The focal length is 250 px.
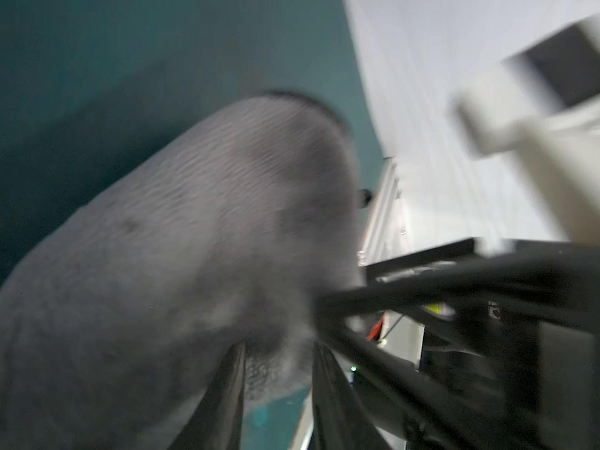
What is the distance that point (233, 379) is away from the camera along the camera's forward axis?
7.7 centimetres

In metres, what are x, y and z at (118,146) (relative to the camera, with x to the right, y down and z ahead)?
(-0.069, -0.028, 0.091)

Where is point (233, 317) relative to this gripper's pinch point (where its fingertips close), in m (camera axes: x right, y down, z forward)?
(-0.022, -0.012, 0.010)

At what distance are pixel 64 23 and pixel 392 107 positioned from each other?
0.35 metres

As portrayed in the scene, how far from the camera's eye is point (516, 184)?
0.39 m

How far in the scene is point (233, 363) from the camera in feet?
0.27

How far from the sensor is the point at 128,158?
94mm

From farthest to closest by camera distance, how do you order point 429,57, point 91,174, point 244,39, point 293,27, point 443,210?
point 443,210 > point 429,57 > point 293,27 > point 244,39 > point 91,174

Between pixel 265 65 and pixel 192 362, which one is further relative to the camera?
pixel 265 65

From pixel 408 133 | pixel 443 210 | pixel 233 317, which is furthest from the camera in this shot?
pixel 443 210

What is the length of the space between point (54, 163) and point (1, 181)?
0.52 inches

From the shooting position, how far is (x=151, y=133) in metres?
0.10

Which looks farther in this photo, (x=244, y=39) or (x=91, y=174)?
(x=244, y=39)

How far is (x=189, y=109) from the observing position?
115mm

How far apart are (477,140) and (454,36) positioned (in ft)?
0.74

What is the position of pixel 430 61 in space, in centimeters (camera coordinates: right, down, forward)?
(14.7, -17.4, 29.3)

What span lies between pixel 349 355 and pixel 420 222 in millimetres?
445

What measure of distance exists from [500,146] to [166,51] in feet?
0.49

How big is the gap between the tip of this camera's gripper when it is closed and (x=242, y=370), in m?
0.02

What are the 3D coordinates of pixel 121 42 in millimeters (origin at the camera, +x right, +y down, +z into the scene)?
(-68, -65, 90)

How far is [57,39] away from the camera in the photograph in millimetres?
75

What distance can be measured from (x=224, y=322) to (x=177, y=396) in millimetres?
28

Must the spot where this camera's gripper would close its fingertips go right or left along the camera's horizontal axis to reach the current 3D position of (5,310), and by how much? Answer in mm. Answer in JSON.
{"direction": "left", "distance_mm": 72}

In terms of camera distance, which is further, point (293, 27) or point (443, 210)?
point (443, 210)

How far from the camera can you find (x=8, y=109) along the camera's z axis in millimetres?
67

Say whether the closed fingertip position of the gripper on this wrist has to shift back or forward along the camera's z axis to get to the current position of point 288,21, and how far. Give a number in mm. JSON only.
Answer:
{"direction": "forward", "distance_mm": 80}

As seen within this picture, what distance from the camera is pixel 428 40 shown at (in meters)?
0.28
